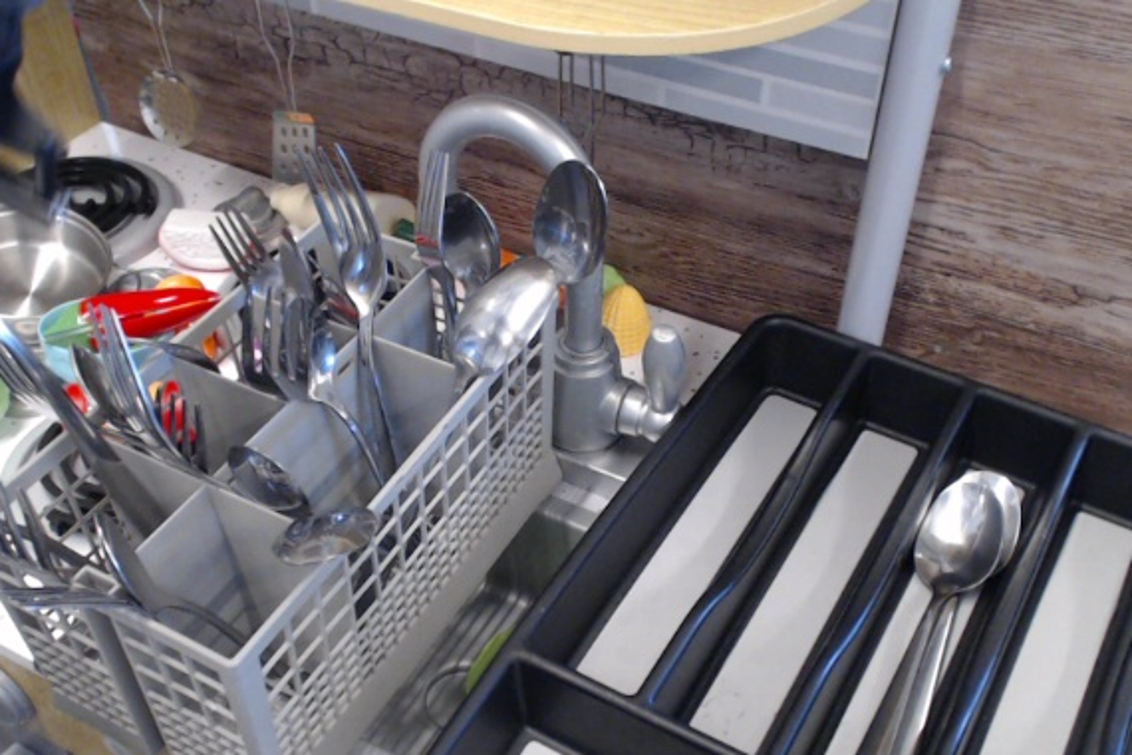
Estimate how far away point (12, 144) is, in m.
0.346
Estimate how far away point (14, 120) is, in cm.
35.2
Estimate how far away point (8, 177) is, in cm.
36.2
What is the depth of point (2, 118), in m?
0.351
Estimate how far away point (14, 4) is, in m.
0.360
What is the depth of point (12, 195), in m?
0.361
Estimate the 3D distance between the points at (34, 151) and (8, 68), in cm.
4.1
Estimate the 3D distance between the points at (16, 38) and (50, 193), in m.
0.051
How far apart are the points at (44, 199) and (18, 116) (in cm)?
2.4
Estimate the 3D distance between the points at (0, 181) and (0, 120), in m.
0.019
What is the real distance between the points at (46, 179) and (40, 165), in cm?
0.5
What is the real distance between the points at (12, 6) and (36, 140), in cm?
4.5
